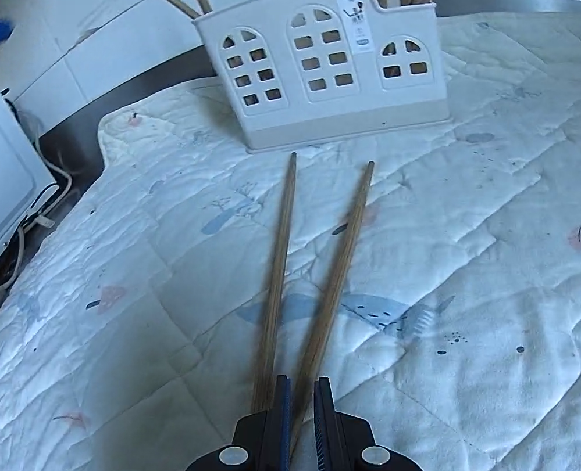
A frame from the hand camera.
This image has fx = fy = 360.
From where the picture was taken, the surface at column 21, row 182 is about 48 cm away.
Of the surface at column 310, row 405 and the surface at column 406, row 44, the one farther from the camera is the surface at column 406, row 44.
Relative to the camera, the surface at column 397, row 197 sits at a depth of 21 cm.
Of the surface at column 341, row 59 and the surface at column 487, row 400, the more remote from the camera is the surface at column 341, row 59.
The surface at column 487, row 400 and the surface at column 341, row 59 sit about 26 cm from each other.
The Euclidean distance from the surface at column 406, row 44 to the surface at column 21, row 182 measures 59 cm.
